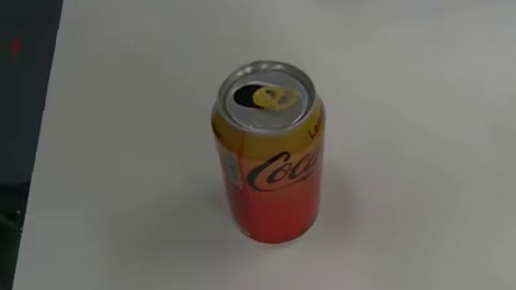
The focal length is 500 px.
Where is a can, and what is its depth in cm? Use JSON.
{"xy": [268, 134], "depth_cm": 26.1}
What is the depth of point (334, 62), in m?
0.459
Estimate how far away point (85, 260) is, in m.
0.341
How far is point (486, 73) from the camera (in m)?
0.456
